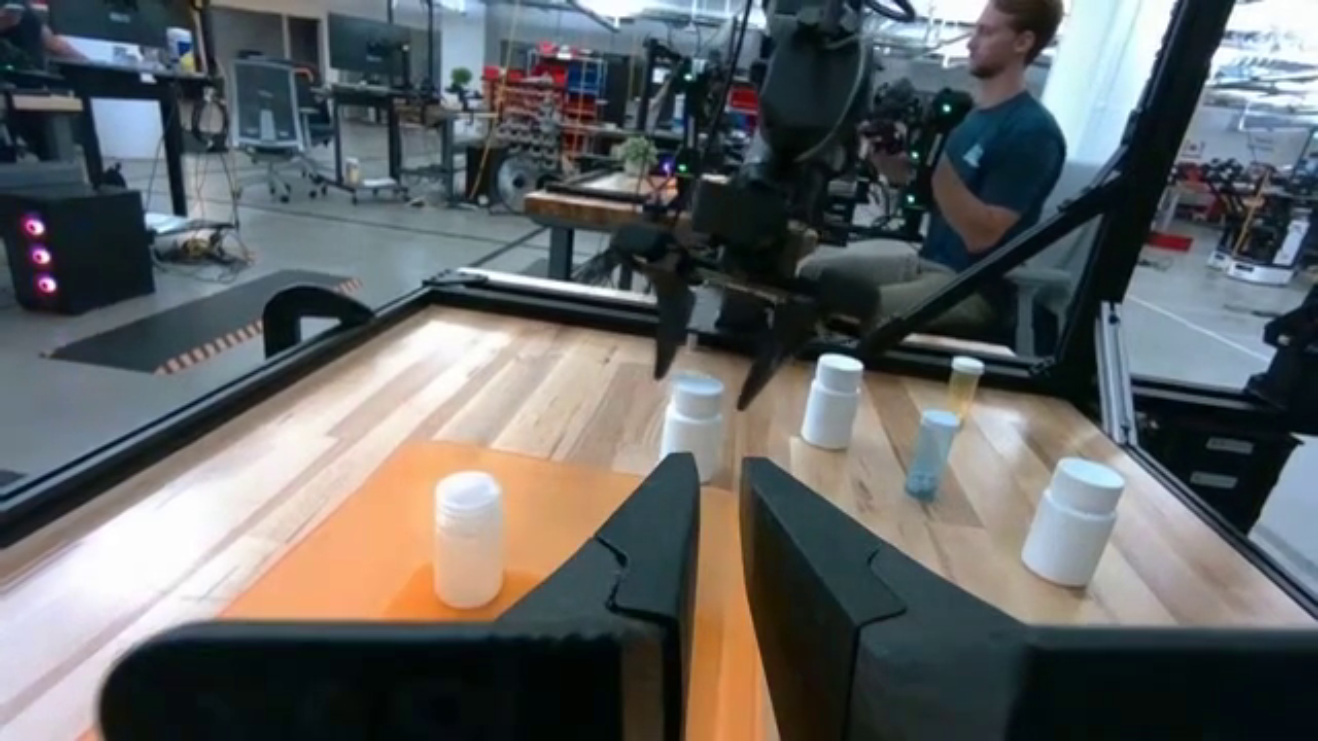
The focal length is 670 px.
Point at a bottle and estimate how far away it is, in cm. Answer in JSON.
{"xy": [839, 371], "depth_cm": 52.4}
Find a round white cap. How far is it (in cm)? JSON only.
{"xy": [1086, 482], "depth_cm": 38.6}
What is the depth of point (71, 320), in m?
2.612
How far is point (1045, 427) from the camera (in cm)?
64.1
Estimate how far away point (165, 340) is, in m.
2.521
